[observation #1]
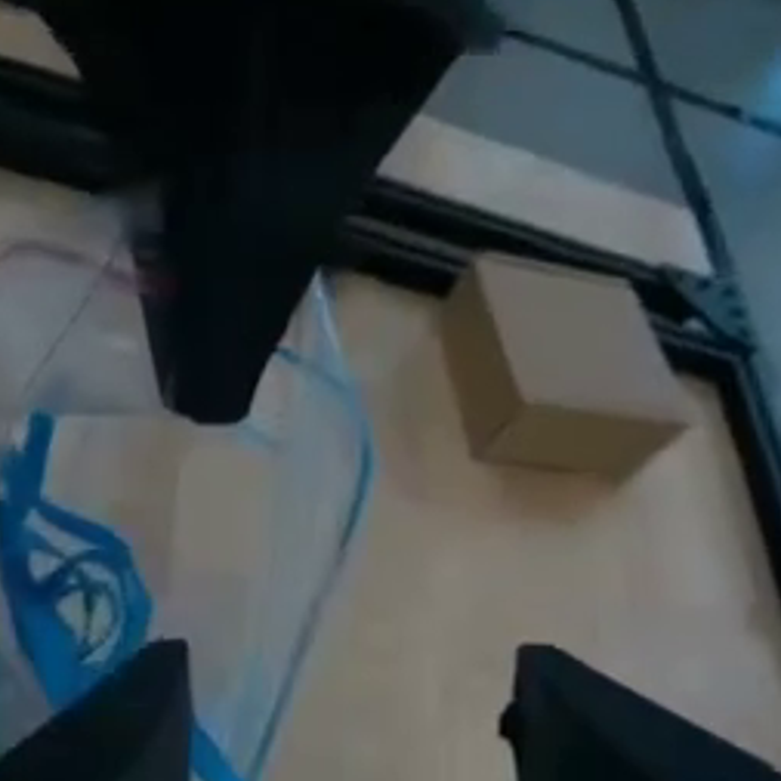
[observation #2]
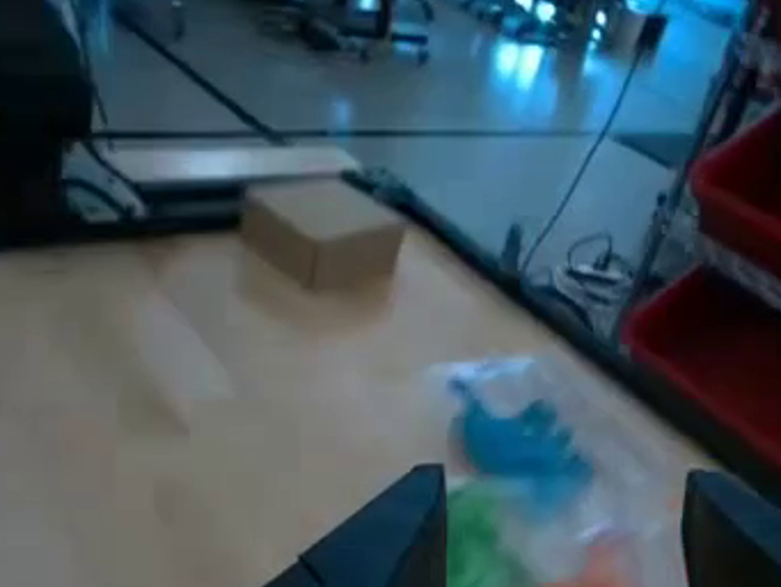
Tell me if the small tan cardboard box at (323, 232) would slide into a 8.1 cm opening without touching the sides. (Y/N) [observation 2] N
